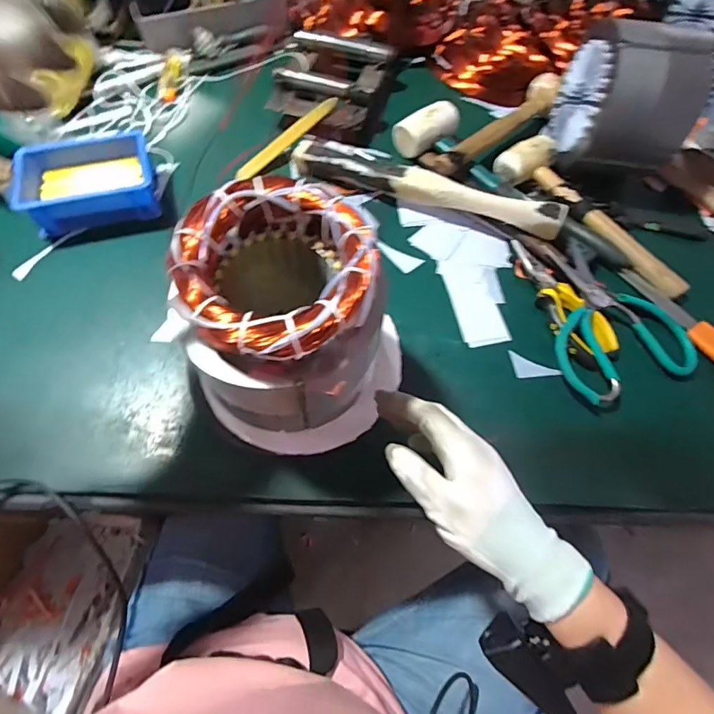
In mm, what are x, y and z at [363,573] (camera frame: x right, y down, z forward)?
(11, 508, 1066)

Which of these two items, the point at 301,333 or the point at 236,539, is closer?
the point at 301,333

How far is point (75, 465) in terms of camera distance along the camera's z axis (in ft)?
1.29

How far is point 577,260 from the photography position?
50.6 cm

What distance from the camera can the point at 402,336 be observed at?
1.540ft

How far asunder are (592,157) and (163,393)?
1.771 feet

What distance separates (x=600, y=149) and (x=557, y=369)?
10.33 inches

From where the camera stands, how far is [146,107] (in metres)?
0.60

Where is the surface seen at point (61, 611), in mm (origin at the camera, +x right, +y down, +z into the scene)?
(-567, 486, 831)

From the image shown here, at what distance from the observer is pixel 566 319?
0.47 meters

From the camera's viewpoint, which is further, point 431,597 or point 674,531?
point 674,531

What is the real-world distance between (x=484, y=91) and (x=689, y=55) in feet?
0.96

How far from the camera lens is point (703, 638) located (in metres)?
1.01

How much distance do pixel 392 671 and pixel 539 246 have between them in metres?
0.50

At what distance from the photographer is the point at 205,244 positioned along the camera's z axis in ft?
0.95

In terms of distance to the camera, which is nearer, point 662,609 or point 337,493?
point 337,493

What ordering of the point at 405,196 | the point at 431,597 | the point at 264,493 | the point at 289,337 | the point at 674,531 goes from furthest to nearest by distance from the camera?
the point at 674,531 → the point at 431,597 → the point at 405,196 → the point at 264,493 → the point at 289,337

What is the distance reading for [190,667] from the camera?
34.3 centimetres

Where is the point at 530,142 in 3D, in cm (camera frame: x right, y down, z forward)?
(21.4, -26.9, 56.6)

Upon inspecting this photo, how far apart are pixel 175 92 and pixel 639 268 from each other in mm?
646

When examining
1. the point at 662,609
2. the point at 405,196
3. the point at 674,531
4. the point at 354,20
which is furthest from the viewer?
the point at 674,531

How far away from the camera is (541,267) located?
1.653ft

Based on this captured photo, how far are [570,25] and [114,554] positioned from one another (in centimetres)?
124.1
